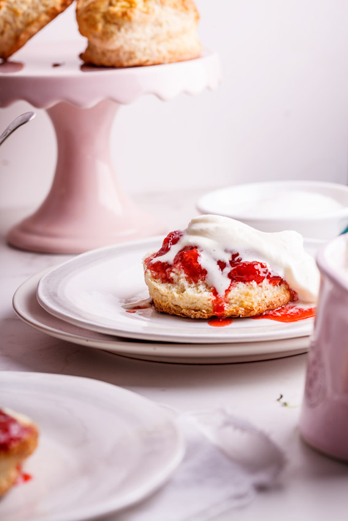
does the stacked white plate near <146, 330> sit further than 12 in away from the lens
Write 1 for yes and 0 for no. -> 1
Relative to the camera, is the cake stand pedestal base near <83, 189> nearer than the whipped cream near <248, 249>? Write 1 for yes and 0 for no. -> 0
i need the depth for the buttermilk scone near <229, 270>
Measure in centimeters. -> 54.4 cm
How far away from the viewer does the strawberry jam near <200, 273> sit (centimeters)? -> 54.5 cm
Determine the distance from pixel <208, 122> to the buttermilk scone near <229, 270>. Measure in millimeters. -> 442 mm
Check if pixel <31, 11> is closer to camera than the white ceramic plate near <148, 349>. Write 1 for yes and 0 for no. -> 0
